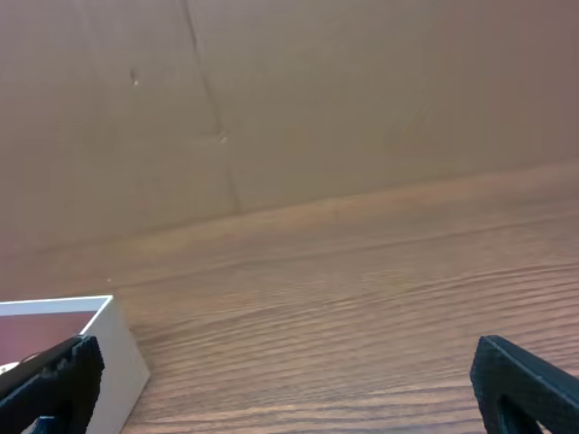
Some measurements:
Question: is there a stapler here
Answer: no

Question: Point to the table, then give the depth in centimeters.
Answer: [381, 314], 37.1cm

